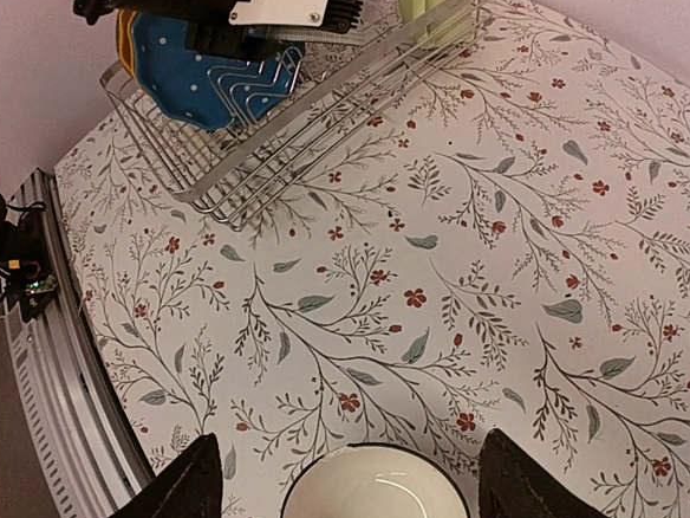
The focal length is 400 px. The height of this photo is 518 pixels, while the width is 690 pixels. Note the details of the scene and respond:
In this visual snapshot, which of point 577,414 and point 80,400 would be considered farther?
point 80,400

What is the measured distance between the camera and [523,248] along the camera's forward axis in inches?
12.15

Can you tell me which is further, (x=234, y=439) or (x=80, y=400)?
(x=80, y=400)

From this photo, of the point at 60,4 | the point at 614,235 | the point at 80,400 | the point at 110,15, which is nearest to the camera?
the point at 614,235

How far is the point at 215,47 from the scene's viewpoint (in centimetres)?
28.1

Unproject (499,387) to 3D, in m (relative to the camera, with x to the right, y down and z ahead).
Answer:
(0.112, 0.094, 0.270)

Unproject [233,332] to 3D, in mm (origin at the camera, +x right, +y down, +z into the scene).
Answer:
(-97, 65, 340)

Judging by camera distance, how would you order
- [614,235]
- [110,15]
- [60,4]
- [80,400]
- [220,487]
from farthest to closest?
[110,15] → [60,4] → [80,400] → [614,235] → [220,487]

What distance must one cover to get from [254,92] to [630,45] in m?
0.484

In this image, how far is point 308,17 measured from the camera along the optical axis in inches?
9.64

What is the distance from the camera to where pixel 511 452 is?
78mm

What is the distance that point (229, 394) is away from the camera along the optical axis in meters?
0.315

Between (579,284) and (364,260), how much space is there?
0.592ft

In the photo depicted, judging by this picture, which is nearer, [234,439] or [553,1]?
[234,439]

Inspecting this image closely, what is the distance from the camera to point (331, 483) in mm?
244

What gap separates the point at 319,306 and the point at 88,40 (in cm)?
58.0

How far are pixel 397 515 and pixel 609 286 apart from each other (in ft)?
0.781

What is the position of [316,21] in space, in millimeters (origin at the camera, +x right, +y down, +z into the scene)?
(-20, -164, 246)

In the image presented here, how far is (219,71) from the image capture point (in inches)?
15.18

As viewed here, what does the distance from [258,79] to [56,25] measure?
0.391 meters

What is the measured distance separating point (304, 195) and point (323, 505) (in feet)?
0.892

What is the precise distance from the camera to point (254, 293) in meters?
0.351

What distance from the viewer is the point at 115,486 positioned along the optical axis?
29.7 centimetres
